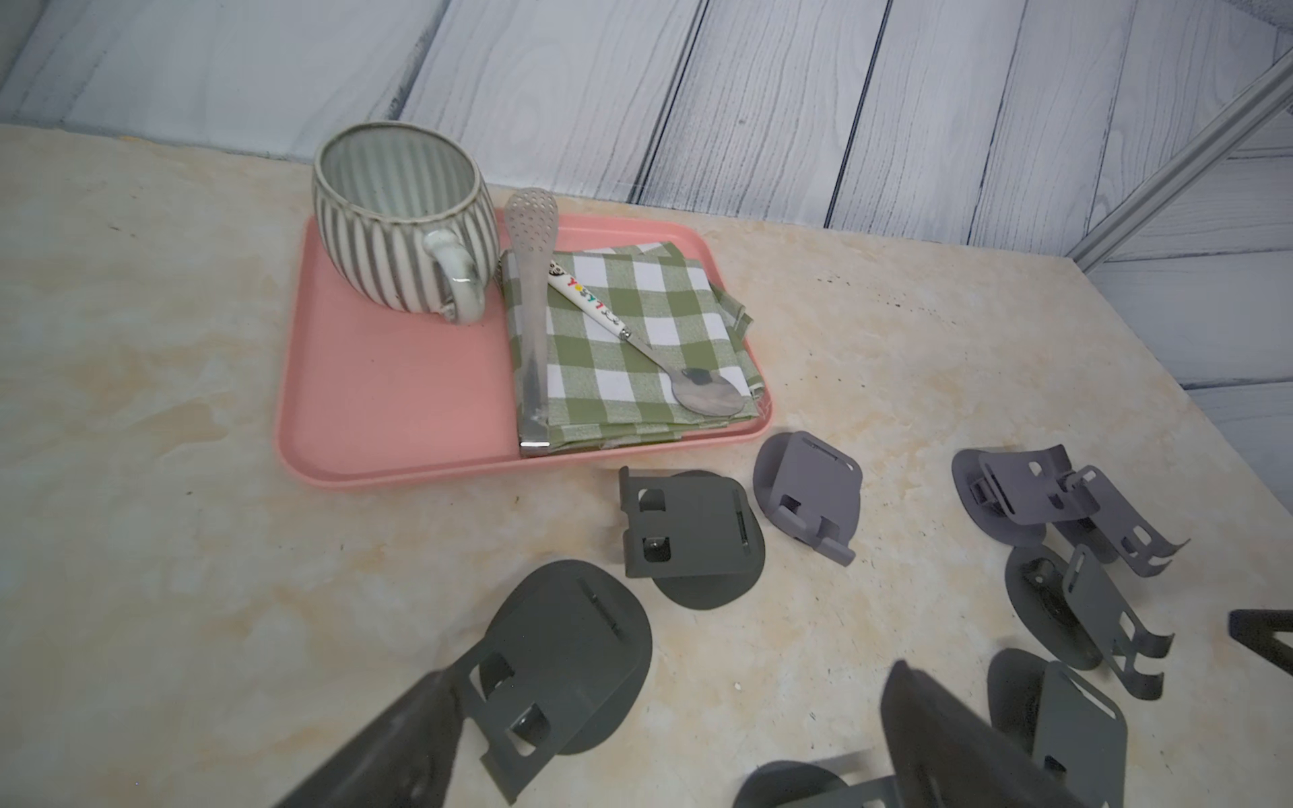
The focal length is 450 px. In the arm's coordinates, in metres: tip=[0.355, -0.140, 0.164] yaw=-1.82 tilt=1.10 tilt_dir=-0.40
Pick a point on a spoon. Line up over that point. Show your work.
Spoon: at (707, 394)
Where the gripper would land: (577, 726)
Error right in the image ~ 0.071 m
Error up in the image ~ 0.185 m
Image right, in the arm's axes = (cos(yaw), sin(yaw)) = (cos(-1.82), sin(-1.82)) = (-0.247, -0.969)
Image up, in the arm's axes = (-sin(yaw), cos(yaw)) = (0.969, -0.247)
Move = error right * image right + error up * image up = 0.071 * (-0.247, -0.969) + 0.185 * (0.969, -0.247) = (0.162, -0.114) m
Target = tip + move = (0.355, -0.140) + (0.162, -0.114) = (0.517, -0.254) m
Distance to move = sqrt(0.162**2 + (-0.114)**2) = 0.198 m
Lined up to begin with (within 0.02 m)? 0.198 >= 0.02, so no
